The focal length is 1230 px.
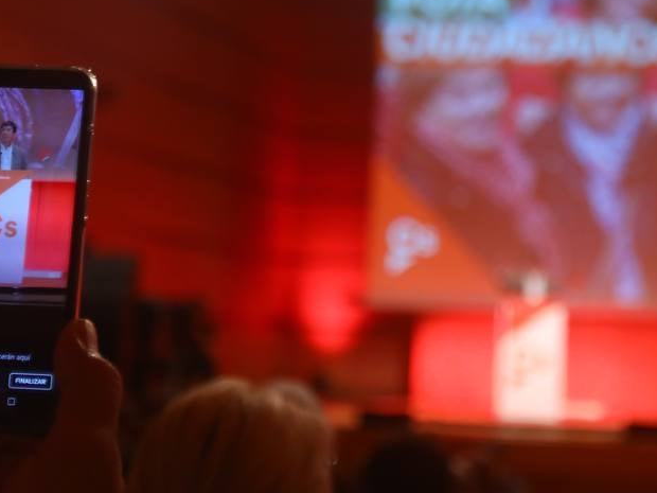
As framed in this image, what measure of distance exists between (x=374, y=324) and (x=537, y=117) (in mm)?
2247

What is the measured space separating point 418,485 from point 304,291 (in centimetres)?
762

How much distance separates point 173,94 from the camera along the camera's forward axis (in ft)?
27.5

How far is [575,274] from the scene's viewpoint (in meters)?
8.55

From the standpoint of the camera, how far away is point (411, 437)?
2.43 meters

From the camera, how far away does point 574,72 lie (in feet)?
28.3

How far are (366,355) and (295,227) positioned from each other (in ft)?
3.89

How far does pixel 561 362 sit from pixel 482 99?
2207mm

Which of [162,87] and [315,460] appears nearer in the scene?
[315,460]

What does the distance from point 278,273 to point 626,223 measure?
2.92m

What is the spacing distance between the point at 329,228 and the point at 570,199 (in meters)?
2.21

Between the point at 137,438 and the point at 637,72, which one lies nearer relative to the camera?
the point at 137,438

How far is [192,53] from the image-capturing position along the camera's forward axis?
8586 millimetres

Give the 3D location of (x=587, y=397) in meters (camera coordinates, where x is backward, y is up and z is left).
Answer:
(-9.45, -1.17, -2.01)

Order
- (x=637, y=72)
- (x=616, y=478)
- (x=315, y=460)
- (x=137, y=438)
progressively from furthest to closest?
1. (x=637, y=72)
2. (x=616, y=478)
3. (x=137, y=438)
4. (x=315, y=460)

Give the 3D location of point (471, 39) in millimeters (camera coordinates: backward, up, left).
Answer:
(-8765, 1486, -1022)

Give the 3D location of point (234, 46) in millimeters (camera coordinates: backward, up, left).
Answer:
(-9177, 1482, 688)

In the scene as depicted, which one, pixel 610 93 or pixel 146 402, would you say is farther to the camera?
pixel 610 93

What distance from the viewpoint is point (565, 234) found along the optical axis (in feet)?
28.2

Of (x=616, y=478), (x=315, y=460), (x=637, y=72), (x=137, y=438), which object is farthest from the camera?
(x=637, y=72)

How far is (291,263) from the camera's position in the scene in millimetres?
9998

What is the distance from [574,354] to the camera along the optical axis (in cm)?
950

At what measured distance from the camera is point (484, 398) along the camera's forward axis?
9.62m
